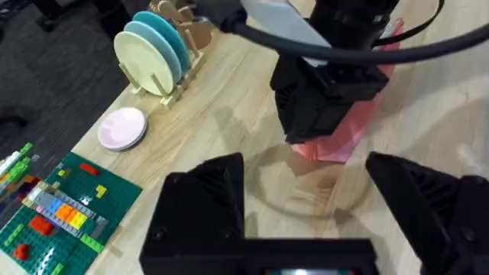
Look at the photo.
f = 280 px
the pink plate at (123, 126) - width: 7.9 centimetres
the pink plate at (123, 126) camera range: 46.0 centimetres
